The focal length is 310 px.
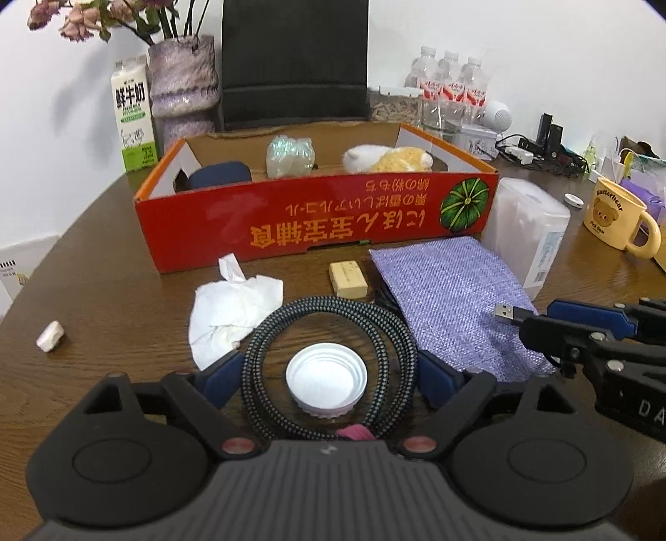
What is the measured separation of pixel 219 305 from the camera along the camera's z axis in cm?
18.4

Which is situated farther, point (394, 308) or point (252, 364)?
point (394, 308)

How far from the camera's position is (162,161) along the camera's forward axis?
0.274 m

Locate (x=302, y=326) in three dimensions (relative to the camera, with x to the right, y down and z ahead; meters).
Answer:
(-0.018, 0.031, 0.200)

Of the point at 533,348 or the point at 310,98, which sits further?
the point at 310,98

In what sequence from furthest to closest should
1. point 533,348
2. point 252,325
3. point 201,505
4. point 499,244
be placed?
1. point 499,244
2. point 252,325
3. point 533,348
4. point 201,505

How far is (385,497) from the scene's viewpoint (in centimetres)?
4.4

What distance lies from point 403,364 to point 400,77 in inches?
25.76

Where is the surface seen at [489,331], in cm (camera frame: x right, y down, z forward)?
(9.7, 3.2, 17.1)

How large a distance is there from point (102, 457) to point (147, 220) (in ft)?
0.665

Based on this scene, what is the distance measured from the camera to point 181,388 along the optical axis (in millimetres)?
83

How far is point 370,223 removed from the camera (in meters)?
0.262

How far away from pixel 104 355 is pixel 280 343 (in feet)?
0.426

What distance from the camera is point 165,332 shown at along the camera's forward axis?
0.633 feet

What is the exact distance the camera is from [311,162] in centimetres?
38.5

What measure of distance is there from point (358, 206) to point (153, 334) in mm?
186

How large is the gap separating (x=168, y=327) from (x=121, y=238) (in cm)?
17.5

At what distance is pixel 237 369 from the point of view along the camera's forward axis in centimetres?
13.8

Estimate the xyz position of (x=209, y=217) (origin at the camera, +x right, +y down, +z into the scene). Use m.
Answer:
(-0.091, -0.047, 0.218)

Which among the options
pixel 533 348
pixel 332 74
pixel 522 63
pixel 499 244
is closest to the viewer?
pixel 533 348

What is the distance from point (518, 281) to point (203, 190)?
9.65 inches

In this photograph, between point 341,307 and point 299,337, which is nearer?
point 341,307

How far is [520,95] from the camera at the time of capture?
0.600m
